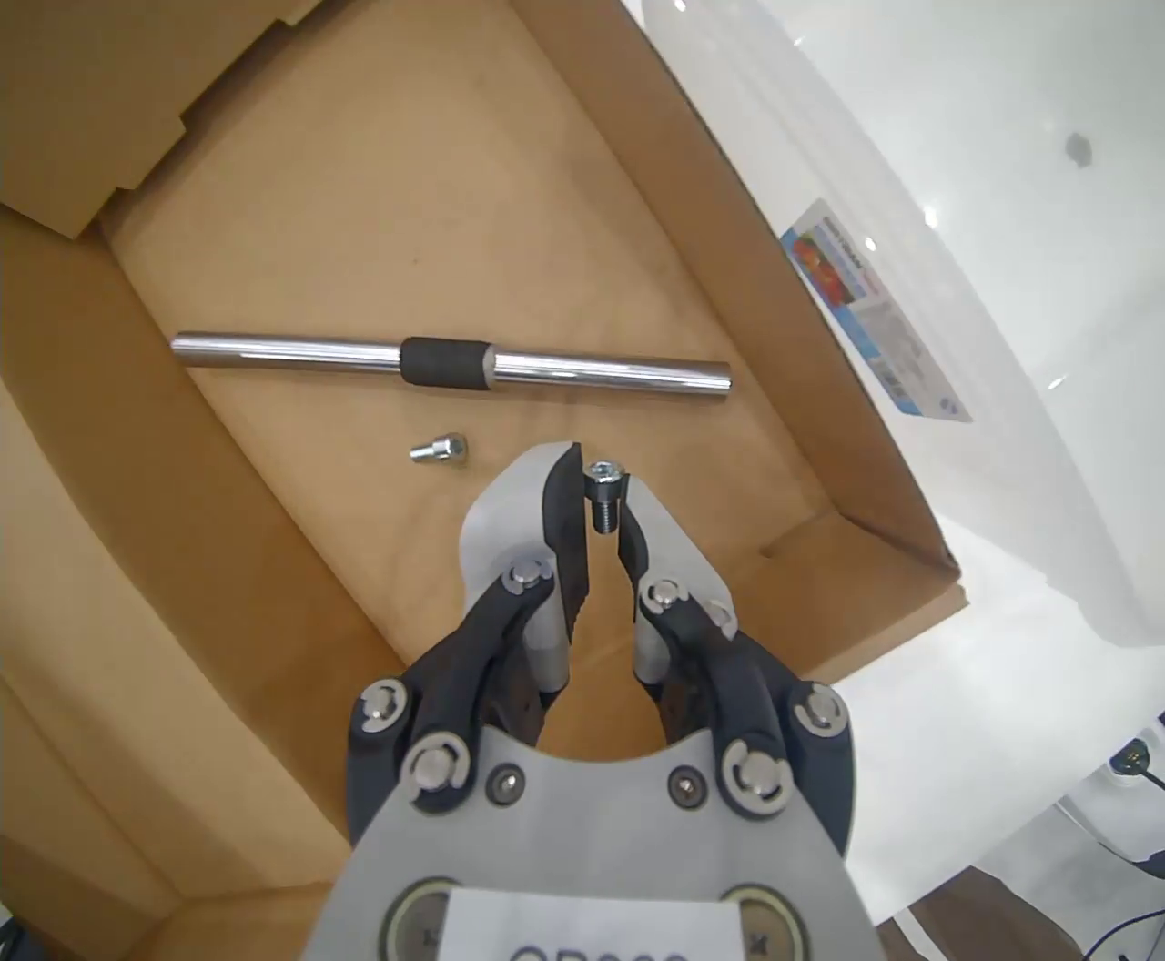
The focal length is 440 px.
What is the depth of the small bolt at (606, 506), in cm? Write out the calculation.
Real size ≈ 2.2 cm
Endpoints: (606, 460), (606, 534)
Apparent size = 534 - 460 = 74 px
Depth = focal length × real size / apparent size = 440 × 2.2 / 74 = 13.1 cm
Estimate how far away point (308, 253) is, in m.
0.167
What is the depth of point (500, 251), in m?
0.160
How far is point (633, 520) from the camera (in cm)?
11.3
